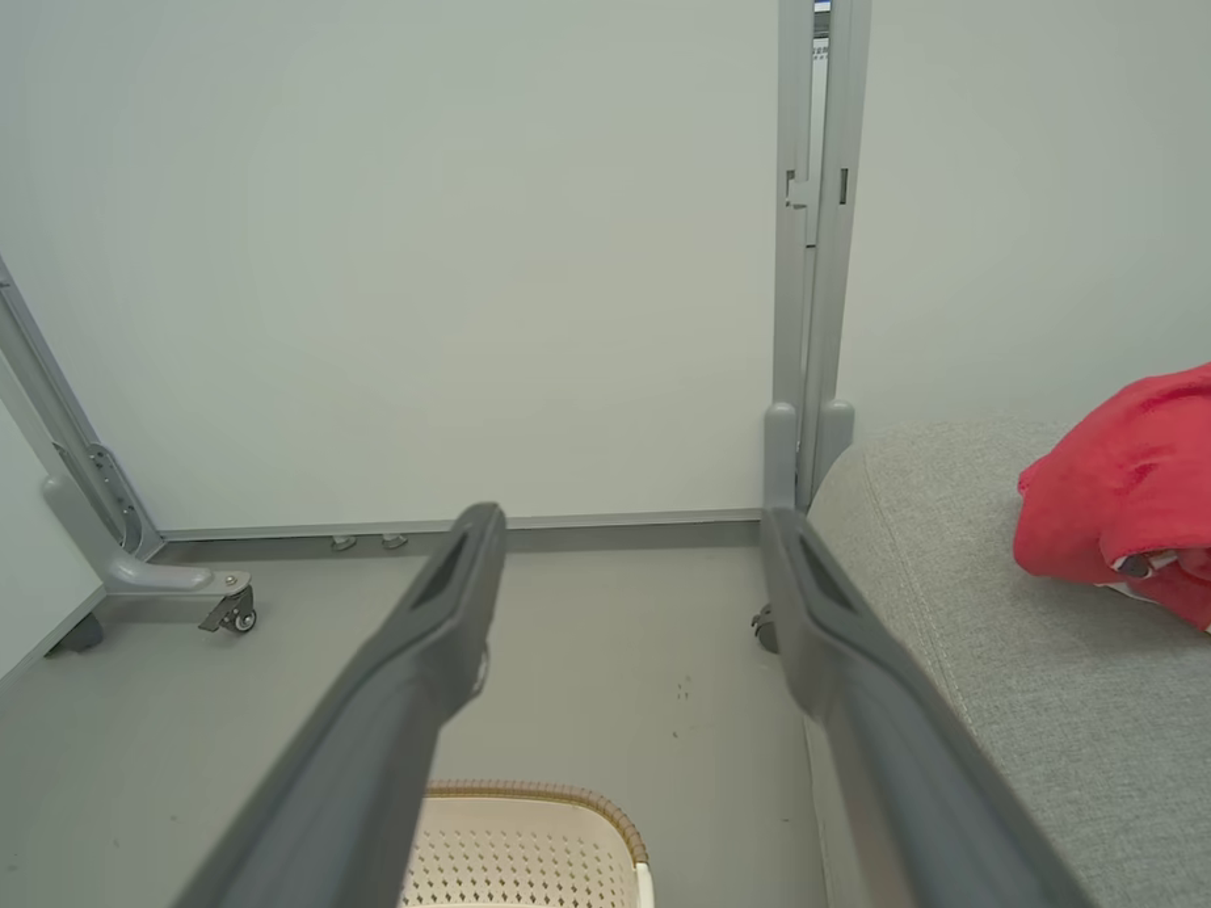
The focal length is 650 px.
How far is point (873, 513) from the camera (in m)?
0.456
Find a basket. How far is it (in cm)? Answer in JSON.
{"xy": [530, 864], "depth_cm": 52.1}
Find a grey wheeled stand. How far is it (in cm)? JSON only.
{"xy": [133, 579], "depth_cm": 88.3}
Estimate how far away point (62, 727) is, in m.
0.795
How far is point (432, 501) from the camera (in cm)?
93.5
